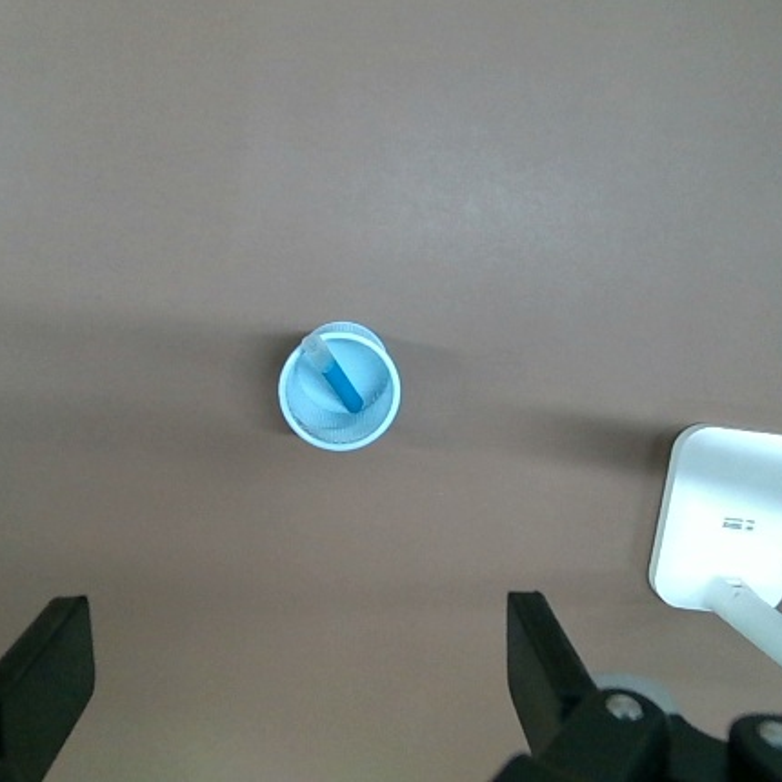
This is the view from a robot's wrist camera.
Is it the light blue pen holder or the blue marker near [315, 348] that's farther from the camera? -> The light blue pen holder.
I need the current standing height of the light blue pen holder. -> 3.5 inches.
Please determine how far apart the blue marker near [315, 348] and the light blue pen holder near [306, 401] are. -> 3.8 inches.
